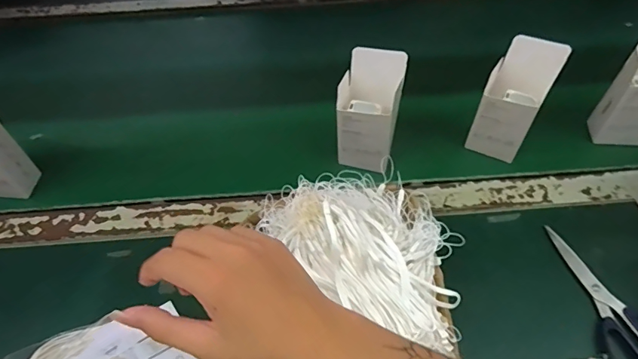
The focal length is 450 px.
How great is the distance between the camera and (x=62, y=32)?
756 mm

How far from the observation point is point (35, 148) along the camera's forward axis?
621 mm

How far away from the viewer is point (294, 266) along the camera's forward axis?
0.949ft

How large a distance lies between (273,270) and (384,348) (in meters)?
0.090

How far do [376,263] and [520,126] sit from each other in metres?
0.268

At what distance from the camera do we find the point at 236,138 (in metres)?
0.651

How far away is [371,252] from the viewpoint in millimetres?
417

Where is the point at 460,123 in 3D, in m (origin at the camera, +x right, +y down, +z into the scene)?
(0.197, -0.078, 0.620)

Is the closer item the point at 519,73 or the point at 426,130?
the point at 519,73

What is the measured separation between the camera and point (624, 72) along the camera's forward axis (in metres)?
0.538

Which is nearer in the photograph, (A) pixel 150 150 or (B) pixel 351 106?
(B) pixel 351 106

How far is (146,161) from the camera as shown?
0.636 metres

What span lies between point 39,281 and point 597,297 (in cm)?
61.0

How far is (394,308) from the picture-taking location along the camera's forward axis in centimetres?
40.9

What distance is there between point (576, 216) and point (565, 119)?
164 millimetres

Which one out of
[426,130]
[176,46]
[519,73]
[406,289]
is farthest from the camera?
[176,46]

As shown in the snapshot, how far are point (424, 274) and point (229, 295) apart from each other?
0.224m

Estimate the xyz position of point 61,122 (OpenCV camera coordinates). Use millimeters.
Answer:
(-373, -82, 644)

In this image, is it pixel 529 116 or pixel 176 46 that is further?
pixel 176 46

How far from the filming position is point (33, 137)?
0.628 metres

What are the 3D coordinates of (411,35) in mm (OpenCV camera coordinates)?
(150, -234, 725)

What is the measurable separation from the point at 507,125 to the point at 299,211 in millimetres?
291

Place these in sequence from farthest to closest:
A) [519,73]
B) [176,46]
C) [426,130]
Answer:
[176,46] → [426,130] → [519,73]
